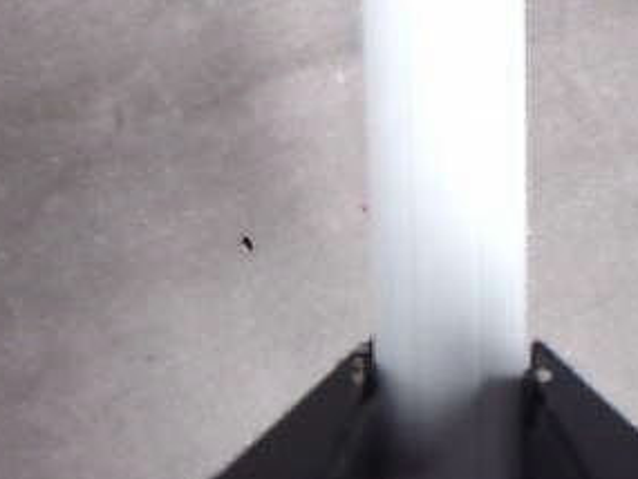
Find the depth of the cup brush at (442, 36). Report lengths in centimetres. Leave out the unit. Answer: 10.7
distance from camera to the surface at (598, 63)? Report lengths in centimetres. Leave out the unit. Answer: 38.9
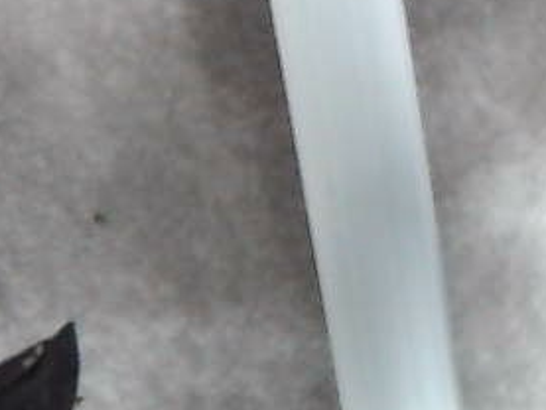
Find the depth of the surface at (188, 215). Report lengths in centimetres. Leave out the unit. Answer: 15.0
distance from camera to the cup brush at (351, 198)? Report lengths in centimetres. Leave out the unit. Answer: 13.3
